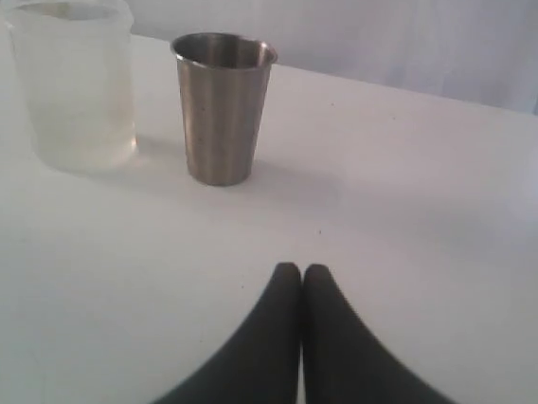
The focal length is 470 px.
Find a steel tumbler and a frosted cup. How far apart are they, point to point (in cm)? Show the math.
Steel tumbler: at (223, 108), depth ≈ 38.7 cm
Frosted cup: at (76, 78), depth ≈ 39.1 cm
Difference across the image ≈ 12.5 cm
Depth difference = 39.1 − 38.7 = 0.4 cm
Straight-line distance = √(difference across the image² + depth difference²) = √(12.5² + 0.4²) = 12.5 cm
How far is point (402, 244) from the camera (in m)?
0.412
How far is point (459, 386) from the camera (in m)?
0.296
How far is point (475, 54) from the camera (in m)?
0.716
